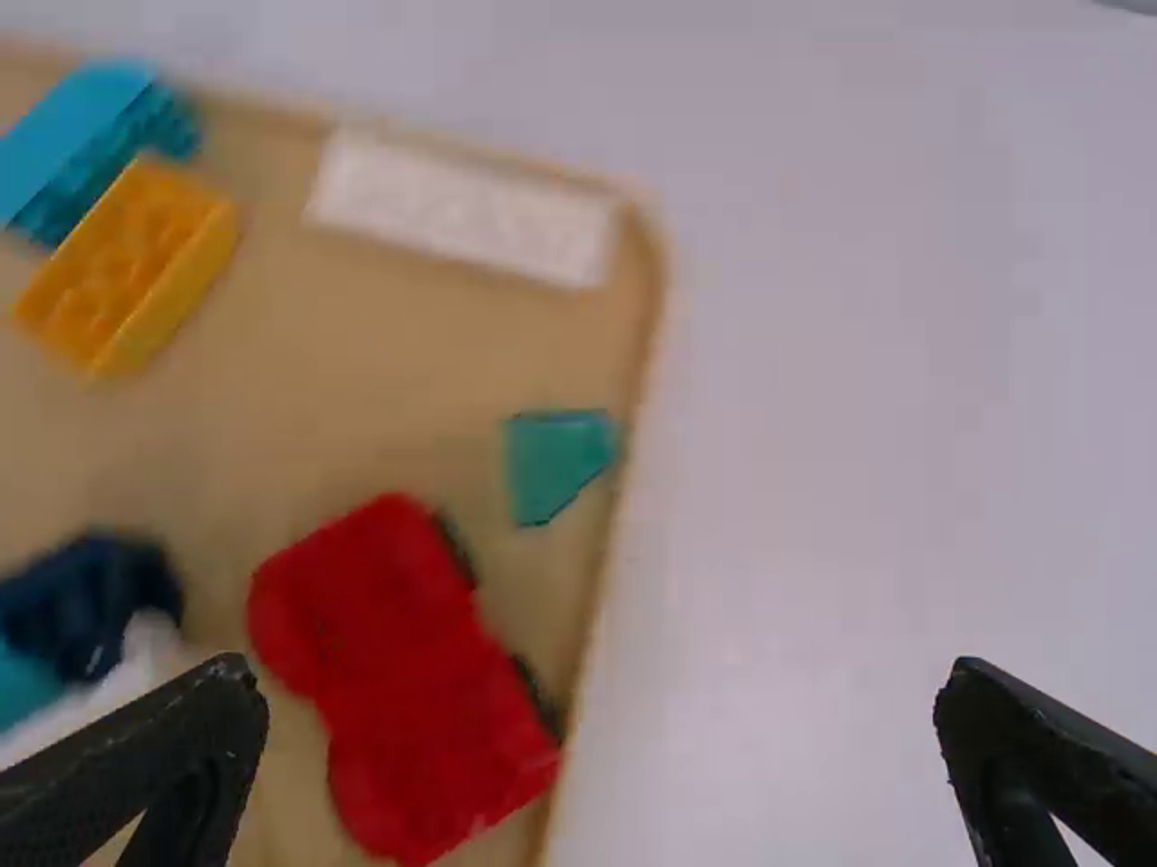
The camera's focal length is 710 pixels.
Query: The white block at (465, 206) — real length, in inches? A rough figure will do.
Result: About 4 in.
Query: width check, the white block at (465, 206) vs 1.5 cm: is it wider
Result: Yes.
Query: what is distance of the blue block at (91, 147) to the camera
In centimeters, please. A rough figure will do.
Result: About 21 cm.
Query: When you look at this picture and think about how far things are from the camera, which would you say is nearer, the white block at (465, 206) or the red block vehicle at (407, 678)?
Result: The red block vehicle.
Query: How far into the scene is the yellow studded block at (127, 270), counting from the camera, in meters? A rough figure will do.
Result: About 0.21 m.
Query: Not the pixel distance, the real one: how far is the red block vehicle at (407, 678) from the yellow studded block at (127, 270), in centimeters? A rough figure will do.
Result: About 15 cm.
